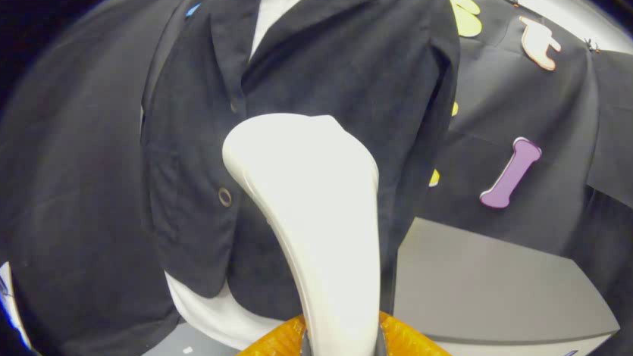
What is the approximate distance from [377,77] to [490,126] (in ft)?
1.765

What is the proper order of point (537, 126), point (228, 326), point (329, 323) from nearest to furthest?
point (329, 323) → point (228, 326) → point (537, 126)

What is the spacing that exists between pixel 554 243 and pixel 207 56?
1.051 metres

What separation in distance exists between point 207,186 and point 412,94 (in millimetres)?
221

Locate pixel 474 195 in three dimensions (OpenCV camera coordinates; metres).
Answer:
(0.452, 0.040, 0.611)

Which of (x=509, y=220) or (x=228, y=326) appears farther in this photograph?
(x=509, y=220)

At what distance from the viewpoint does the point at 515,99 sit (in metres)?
0.507

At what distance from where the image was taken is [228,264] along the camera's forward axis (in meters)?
0.257

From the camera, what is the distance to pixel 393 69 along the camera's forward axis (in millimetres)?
205

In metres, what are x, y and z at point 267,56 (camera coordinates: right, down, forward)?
(-0.048, -0.133, 0.205)

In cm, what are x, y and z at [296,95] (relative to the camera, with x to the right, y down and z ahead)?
(-2.0, -8.6, 21.2)

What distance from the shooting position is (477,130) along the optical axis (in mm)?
560

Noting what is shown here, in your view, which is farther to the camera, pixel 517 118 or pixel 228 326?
pixel 517 118

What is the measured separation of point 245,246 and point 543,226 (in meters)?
0.879

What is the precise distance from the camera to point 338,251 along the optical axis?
0.112 meters

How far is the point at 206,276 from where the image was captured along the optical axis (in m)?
0.263

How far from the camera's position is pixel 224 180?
0.228 m

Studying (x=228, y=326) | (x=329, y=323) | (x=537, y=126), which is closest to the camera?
(x=329, y=323)

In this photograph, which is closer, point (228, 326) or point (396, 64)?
point (396, 64)

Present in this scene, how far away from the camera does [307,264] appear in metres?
0.111

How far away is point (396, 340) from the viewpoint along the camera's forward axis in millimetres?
86

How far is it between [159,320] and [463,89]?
1748mm

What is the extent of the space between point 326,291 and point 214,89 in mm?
227
